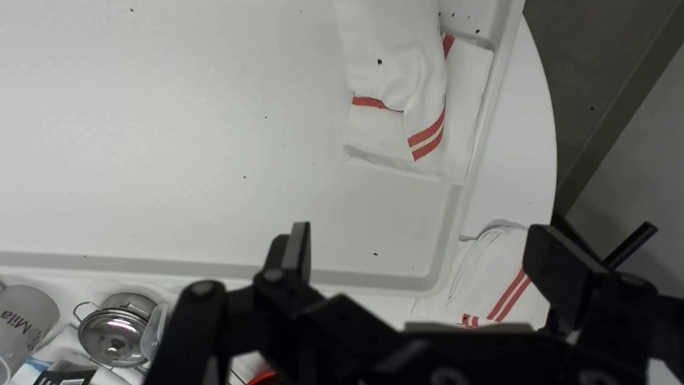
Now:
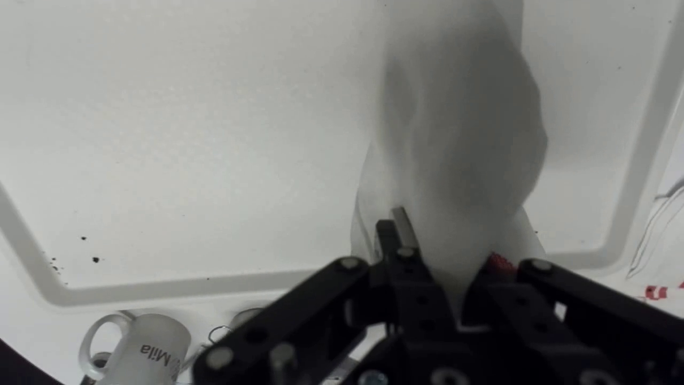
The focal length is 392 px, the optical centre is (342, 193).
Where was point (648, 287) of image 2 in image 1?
[464, 316]
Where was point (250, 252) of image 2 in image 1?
[129, 236]
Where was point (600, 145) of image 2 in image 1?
[425, 189]
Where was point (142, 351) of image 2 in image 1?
[3, 316]
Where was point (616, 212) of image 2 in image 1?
[437, 246]
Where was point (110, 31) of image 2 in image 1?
[30, 23]
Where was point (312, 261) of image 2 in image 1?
[181, 254]
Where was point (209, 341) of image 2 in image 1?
[74, 317]
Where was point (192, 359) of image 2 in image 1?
[56, 336]
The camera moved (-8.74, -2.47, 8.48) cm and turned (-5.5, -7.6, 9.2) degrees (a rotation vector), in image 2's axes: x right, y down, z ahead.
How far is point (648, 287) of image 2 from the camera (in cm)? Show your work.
Match in image 1: (464, 316)
Lens distortion: small
Without the rotation = (464, 316) rotated by (5.5, 7.6, -9.2) degrees = (536, 256)
Parallax in x = 536 - 648 = -112 px
Pixels from centre = 536 - 342 = 194 px
Depth = (focal length · move right - pixels from centre · move ahead) / parallax = (392 · (-8.74) - 194 · 8.48) / (-112) = (-3426.08 - 1645.12) / (-112) = -5071.2 / (-112) = 45.3 cm
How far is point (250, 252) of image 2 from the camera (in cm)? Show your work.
Match in image 1: (129, 236)
Lens distortion: small
Without the rotation = (129, 236) rotated by (5.5, 7.6, -9.2) degrees = (199, 224)
Parallax in x = 199 - 250 = -51 px
Pixels from centre = 199 - 342 = -143 px
Depth = (focal length · move right - pixels from centre · move ahead) / parallax = (392 · (-8.74) - (-143) · 8.48) / (-51) = (-3426.08 - (-1212.64)) / (-51) = -2213.44 / (-51) = 43.4 cm
